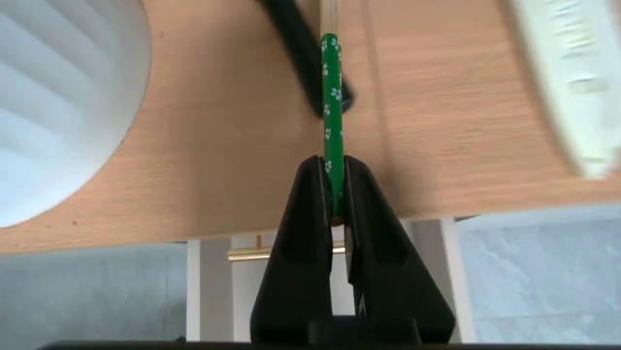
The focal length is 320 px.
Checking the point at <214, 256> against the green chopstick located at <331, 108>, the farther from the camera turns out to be the point at <214, 256>.
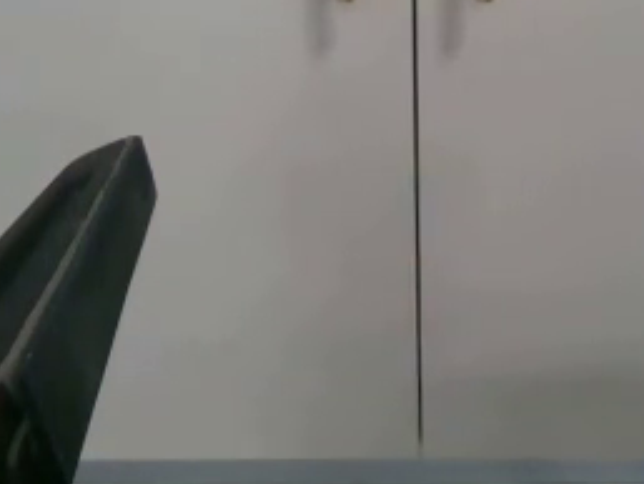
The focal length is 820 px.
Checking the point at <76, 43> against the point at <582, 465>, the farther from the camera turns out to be the point at <582, 465>.
